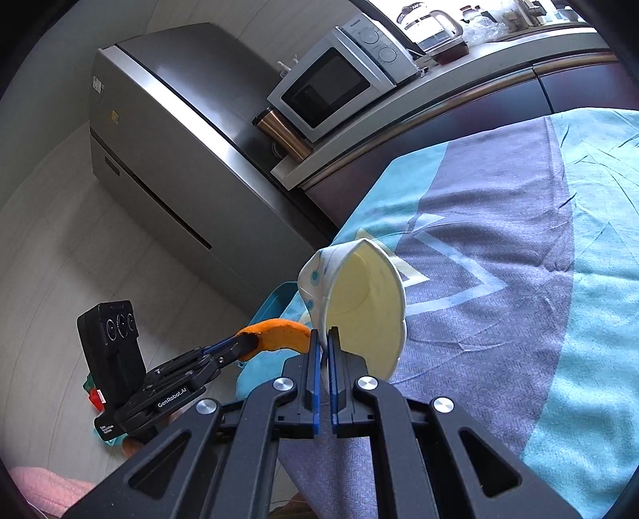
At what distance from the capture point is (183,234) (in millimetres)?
1011

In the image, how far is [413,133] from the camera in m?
0.447

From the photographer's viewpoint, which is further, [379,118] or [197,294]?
[197,294]

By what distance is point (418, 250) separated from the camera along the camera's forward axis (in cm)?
21.0

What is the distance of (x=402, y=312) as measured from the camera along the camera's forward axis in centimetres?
13.1

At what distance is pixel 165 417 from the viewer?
0.123 m

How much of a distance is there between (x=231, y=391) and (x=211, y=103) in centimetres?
149.0

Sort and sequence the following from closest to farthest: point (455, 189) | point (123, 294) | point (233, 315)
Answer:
point (455, 189), point (123, 294), point (233, 315)

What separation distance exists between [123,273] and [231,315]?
0.738 m

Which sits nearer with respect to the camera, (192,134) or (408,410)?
(408,410)

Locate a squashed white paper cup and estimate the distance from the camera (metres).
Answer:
(359, 303), 0.151 metres

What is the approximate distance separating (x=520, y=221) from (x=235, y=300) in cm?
143.0

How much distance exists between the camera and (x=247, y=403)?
0.221ft

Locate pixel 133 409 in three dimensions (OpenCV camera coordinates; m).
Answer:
(-0.129, 0.091, 0.112)

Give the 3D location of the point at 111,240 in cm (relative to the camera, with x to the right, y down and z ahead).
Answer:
(-121.2, -20.7, 102.0)

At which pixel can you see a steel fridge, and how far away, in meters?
(167, 132), 0.548 meters

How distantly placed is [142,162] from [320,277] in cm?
101.0

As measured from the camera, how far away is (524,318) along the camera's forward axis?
0.342ft

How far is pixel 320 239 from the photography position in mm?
788
